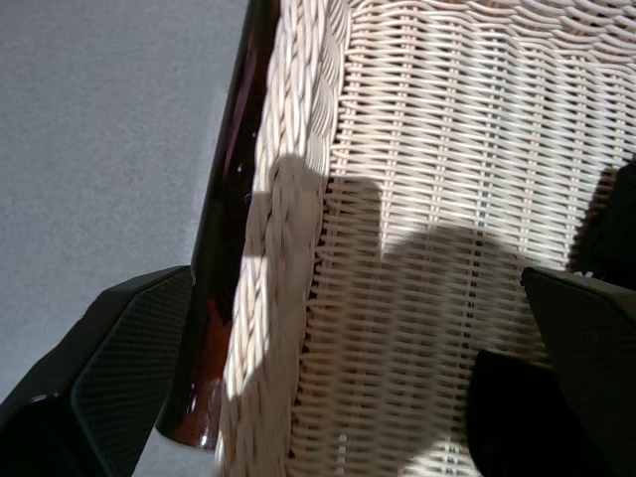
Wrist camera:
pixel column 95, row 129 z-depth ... 49.5 centimetres
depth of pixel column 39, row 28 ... 50.7 centimetres
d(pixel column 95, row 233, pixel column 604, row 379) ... 53.0 centimetres
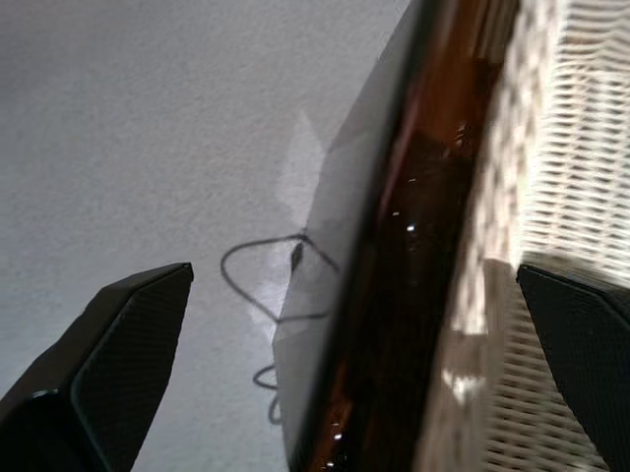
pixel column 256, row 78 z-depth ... 51.4 centimetres
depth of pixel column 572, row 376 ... 8.7 centimetres
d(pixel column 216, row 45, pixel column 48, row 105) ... 24.9 centimetres
